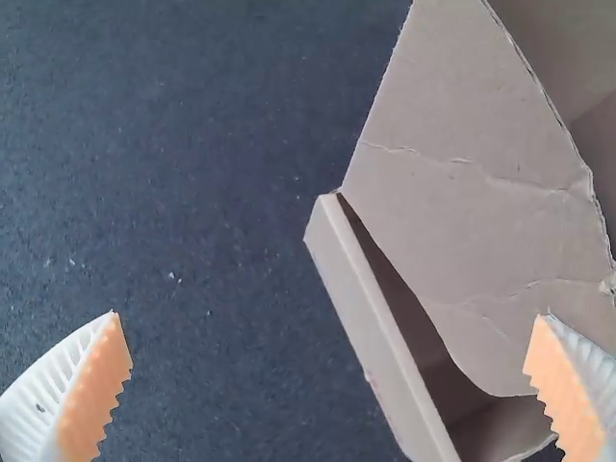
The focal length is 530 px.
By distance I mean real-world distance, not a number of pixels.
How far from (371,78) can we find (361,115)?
26 millimetres

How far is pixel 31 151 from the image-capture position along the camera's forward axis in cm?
26.6

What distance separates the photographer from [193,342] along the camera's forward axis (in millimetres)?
259

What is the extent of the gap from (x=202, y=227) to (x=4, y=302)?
5.11 inches

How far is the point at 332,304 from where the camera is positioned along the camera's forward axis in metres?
0.272

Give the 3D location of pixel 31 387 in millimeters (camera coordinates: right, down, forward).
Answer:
(-64, 31, 91)

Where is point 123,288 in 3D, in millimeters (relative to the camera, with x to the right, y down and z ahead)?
(-109, 25, 259)

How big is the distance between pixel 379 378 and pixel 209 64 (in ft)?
0.653

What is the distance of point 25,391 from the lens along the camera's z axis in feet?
0.294

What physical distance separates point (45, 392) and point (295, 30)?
0.269 m

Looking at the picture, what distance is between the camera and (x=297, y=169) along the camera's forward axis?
285 millimetres

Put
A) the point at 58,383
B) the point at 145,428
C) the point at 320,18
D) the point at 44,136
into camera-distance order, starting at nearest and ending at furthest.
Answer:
the point at 58,383 → the point at 145,428 → the point at 44,136 → the point at 320,18

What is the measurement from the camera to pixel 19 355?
0.793 ft

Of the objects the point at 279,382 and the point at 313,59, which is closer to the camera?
the point at 279,382

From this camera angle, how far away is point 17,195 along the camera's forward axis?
0.853 feet

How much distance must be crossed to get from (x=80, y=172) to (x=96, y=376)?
0.650ft

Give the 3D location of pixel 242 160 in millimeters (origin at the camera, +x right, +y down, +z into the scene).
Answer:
(-49, -43, 282)

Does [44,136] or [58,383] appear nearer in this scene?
[58,383]

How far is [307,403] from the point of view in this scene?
260 millimetres

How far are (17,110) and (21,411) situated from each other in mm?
259

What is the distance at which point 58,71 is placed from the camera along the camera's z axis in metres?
0.278

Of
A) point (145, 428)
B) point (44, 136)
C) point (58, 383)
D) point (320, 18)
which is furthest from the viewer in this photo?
point (320, 18)

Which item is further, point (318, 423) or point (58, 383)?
point (318, 423)
